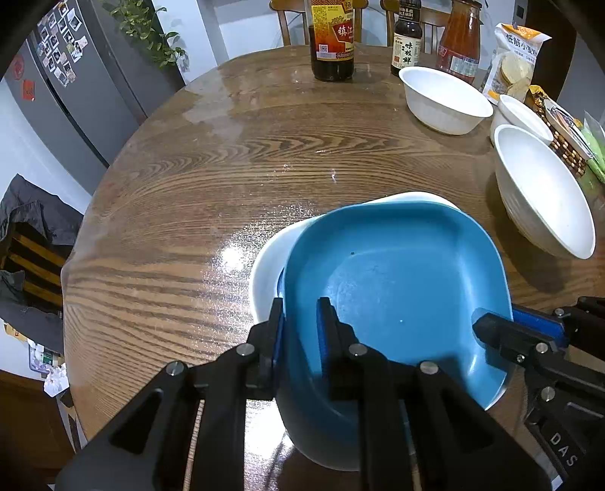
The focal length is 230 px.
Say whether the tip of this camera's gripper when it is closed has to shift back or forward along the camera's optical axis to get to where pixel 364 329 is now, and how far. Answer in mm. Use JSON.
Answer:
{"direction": "back", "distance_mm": 18}

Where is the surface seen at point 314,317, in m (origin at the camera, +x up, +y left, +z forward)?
(-0.036, -0.005, 0.115)

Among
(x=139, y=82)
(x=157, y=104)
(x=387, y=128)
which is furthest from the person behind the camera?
(x=157, y=104)

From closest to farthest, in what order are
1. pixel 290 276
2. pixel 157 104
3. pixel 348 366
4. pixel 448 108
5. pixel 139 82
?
pixel 348 366, pixel 290 276, pixel 448 108, pixel 139 82, pixel 157 104

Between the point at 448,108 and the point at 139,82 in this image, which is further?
the point at 139,82

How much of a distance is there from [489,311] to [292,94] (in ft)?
1.025

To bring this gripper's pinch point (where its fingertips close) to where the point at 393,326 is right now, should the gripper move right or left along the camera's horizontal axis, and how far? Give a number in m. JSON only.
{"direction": "right", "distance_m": 0.048}

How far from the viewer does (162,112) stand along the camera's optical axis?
304mm

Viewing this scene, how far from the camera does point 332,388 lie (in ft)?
0.202

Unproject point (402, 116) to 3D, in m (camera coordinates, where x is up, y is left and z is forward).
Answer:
(0.151, -0.114, 0.218)

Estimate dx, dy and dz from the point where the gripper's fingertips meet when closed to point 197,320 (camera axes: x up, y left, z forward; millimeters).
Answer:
(-15, 72, 10)

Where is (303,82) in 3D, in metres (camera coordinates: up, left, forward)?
(0.238, 0.000, 0.274)

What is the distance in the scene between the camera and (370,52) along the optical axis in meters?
0.335

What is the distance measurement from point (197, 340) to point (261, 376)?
9.0 centimetres

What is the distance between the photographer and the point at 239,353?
0.239 feet

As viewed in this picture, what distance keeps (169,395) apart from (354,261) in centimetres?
11.1

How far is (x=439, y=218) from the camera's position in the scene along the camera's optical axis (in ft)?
0.389

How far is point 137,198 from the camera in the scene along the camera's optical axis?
204mm

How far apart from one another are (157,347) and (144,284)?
0.054 m

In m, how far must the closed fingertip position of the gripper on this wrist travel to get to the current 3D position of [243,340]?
0.044

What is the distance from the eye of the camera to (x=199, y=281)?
153mm

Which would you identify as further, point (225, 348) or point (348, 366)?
point (225, 348)

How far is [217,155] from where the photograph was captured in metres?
0.213

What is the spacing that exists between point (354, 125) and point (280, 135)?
77 millimetres

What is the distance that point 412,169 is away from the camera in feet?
0.589

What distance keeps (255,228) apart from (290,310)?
8.0cm

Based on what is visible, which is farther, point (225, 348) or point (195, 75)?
point (195, 75)
